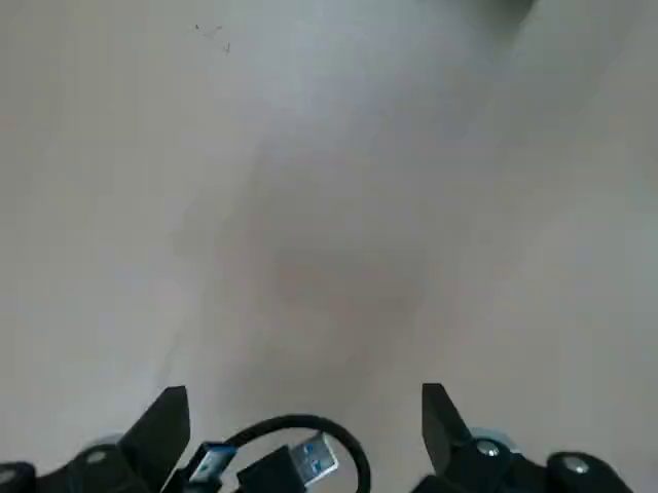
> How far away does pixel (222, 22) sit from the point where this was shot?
31.5 centimeters.
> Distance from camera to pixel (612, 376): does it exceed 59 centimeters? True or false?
False.
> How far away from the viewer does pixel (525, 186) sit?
34.3 centimeters.
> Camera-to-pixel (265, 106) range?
32.7 centimeters.
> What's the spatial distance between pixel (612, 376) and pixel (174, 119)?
46.3 centimeters.
